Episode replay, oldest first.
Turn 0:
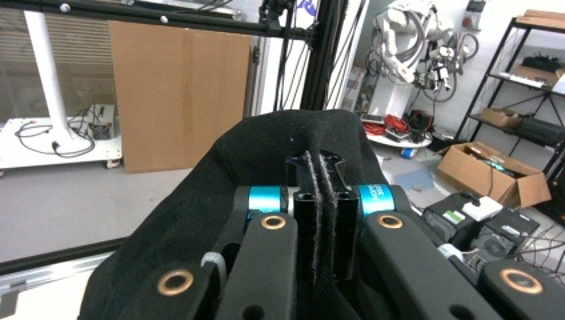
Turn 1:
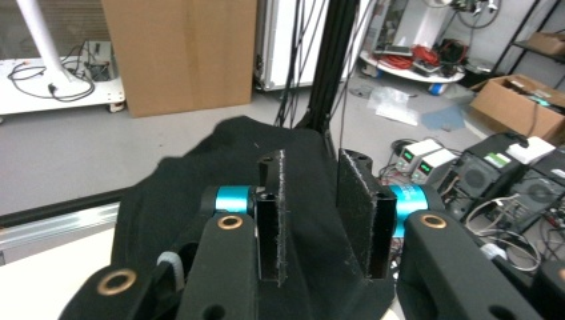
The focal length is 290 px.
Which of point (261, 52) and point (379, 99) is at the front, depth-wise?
point (261, 52)
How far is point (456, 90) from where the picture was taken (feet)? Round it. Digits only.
8
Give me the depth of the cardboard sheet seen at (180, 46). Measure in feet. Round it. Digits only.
5
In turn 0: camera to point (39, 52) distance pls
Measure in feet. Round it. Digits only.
5
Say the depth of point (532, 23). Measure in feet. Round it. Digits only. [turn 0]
7
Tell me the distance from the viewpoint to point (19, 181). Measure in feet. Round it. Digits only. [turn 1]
4
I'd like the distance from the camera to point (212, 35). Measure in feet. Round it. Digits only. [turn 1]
5
